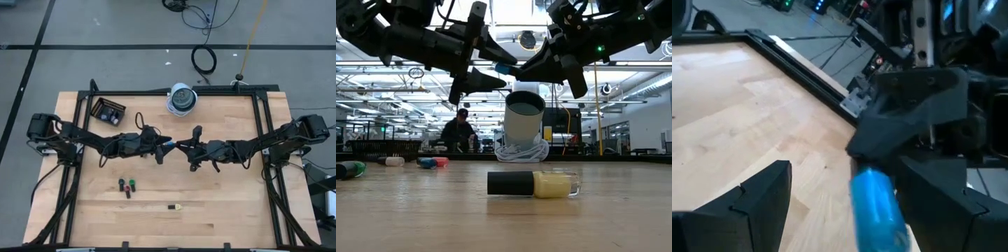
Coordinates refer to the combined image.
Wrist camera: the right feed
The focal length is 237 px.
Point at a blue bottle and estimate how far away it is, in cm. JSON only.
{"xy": [878, 207], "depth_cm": 7.8}
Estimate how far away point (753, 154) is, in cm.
31.7
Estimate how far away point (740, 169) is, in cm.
28.7
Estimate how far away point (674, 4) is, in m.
0.214
